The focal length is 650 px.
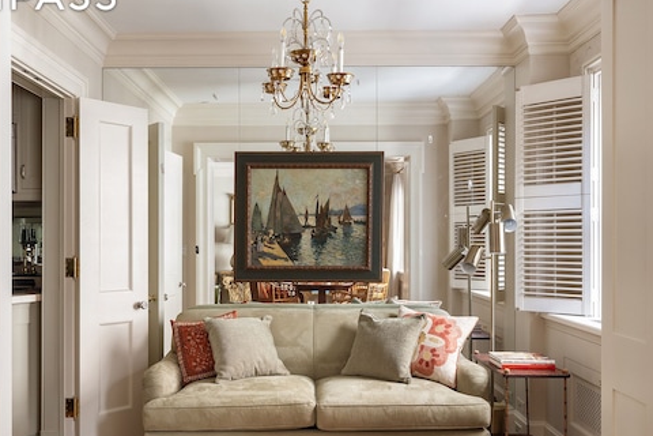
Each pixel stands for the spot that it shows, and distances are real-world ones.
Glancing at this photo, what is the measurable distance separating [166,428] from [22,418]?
108 cm

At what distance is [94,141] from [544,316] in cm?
297

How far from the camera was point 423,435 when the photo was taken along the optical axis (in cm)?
337

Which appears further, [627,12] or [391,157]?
[391,157]

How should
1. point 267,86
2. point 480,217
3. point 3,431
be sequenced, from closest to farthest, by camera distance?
point 3,431, point 267,86, point 480,217

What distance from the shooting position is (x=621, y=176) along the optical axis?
2.19m

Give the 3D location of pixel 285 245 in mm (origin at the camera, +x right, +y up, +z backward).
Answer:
(-277, -186, -4318)

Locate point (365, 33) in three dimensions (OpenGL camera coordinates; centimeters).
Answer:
(25, 121, -433)

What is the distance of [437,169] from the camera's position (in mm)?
4381

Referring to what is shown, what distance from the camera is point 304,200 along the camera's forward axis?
433 cm

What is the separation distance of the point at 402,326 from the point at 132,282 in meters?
1.71

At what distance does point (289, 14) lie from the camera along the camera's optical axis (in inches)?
154

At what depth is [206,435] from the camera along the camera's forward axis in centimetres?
335

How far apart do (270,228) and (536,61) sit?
1.99 metres

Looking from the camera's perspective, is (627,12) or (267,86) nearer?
(627,12)

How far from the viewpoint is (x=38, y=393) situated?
3.91 m

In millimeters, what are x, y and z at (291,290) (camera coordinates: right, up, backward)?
(-232, -487, -4326)

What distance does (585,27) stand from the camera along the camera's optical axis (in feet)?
12.6

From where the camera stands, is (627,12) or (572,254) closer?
(627,12)

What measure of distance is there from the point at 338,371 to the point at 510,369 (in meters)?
1.06

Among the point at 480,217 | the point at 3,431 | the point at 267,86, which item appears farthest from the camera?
the point at 480,217

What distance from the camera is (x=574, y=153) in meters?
3.82

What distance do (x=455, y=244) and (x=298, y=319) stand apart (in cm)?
117
